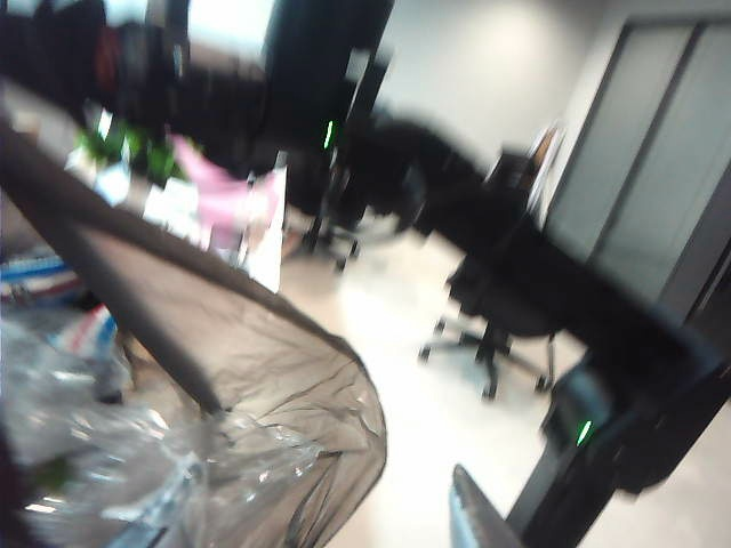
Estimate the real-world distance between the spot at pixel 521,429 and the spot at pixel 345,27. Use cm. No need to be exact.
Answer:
234 cm
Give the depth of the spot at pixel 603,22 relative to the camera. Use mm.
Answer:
It's about 4721 mm away.
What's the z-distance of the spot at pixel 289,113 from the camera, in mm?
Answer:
It's about 272 mm away.
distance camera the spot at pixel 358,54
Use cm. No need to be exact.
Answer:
Close to 27 cm.
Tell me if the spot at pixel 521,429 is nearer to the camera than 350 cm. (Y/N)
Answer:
Y
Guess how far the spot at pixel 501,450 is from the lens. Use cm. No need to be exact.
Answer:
The camera is 217 cm from the spot at pixel 501,450.
